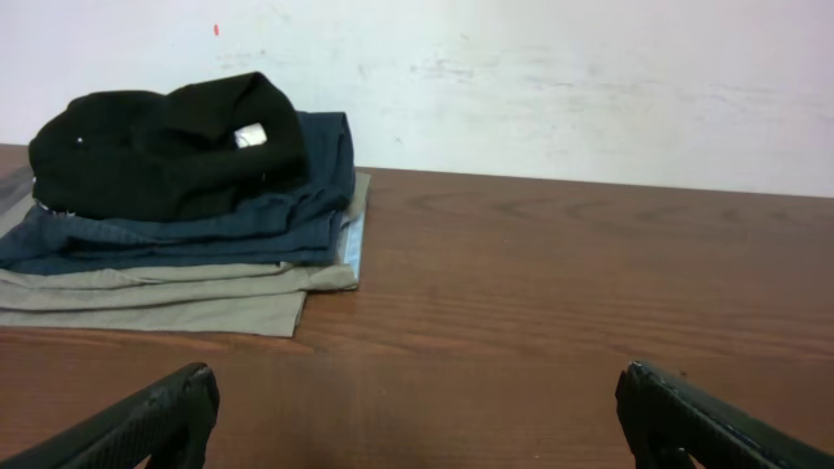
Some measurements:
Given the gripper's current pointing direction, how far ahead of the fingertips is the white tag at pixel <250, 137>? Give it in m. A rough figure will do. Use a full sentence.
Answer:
The remaining forward travel before the fingers are even with the white tag at pixel <250, 137> is 0.35 metres.
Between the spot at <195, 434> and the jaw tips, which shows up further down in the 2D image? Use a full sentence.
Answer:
In the 2D image, the spot at <195, 434> appears further down.
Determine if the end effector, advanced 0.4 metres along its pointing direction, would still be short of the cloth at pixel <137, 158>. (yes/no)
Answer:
no
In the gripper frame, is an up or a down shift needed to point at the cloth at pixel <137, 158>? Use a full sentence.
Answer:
For pointing at the cloth at pixel <137, 158>, the required vertical shift in the gripper's own frame is down.
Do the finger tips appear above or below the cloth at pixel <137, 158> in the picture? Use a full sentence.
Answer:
The finger tips appear below the cloth at pixel <137, 158> in the picture.
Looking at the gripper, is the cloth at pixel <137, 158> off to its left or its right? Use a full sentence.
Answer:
Relative to my fingers, the cloth at pixel <137, 158> is on my left.
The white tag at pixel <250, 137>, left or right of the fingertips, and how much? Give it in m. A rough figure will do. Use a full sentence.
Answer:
Measured left/right from the fingertips, the white tag at pixel <250, 137> sits 0.17 metres to the left.
